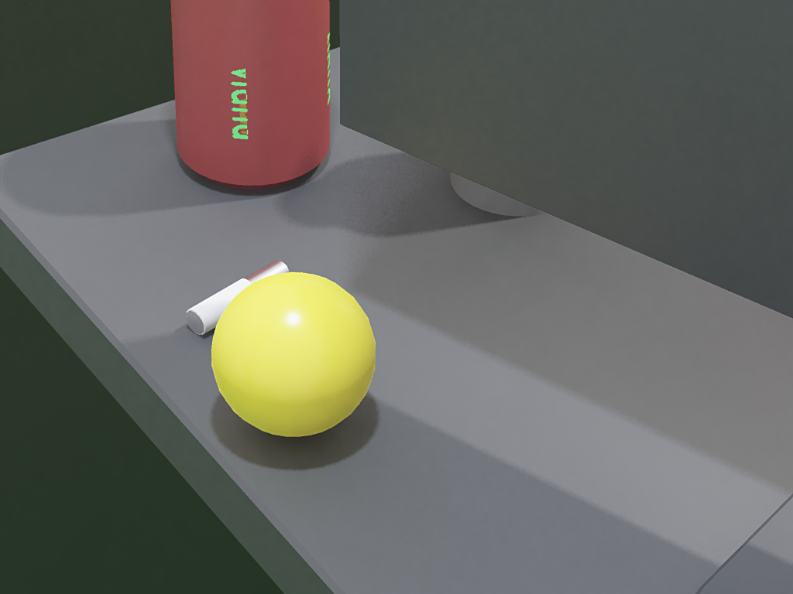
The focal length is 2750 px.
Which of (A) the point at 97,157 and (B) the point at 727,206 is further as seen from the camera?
(A) the point at 97,157

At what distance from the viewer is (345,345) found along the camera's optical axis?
0.926 metres

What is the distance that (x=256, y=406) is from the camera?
3.046 feet

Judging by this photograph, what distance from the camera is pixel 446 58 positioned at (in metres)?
0.919

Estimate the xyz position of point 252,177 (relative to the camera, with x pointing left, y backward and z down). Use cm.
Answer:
(5.6, -106.7, -4.6)

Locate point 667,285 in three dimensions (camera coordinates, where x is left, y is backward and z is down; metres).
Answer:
(-0.102, -1.030, -0.004)

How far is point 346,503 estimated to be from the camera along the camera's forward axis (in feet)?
3.046

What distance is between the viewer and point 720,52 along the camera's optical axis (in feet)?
2.771

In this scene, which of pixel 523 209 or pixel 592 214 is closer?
pixel 592 214

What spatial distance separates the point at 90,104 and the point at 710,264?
629 mm

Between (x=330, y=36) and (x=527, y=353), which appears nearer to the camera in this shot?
(x=527, y=353)

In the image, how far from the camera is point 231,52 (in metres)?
1.034

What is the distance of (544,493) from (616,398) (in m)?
0.059

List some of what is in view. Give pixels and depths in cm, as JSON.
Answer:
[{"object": "ball", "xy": [293, 354], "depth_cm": 91.9}]

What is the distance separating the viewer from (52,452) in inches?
61.83

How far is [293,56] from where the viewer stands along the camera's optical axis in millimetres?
1041

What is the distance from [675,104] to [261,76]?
224 mm

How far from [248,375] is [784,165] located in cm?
19.7
